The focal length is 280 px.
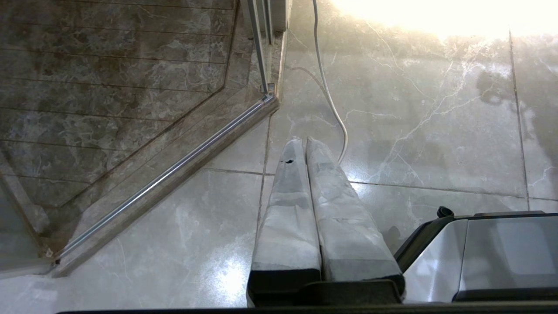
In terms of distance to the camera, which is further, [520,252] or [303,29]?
[303,29]

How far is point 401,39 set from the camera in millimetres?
716

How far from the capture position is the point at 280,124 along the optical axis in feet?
2.200

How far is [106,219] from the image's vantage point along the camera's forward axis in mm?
579

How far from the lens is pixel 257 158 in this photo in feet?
2.127

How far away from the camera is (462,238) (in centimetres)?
36.7

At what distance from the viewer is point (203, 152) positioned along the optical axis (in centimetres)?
61.9

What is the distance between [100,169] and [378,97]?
664mm

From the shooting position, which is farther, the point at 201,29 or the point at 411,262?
the point at 201,29

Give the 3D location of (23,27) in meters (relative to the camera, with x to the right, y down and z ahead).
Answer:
(-0.660, -0.348, 0.734)

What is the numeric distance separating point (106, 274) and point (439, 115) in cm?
82.4

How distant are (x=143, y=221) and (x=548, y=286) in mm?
686

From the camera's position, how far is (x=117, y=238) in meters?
0.607

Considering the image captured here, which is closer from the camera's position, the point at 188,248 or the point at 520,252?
the point at 520,252

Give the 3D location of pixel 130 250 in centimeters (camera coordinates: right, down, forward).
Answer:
(-31.4, 18.9, 60.1)

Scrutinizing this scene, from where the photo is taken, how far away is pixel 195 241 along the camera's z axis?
604mm

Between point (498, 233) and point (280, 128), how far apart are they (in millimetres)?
447

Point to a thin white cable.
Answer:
(332, 108)
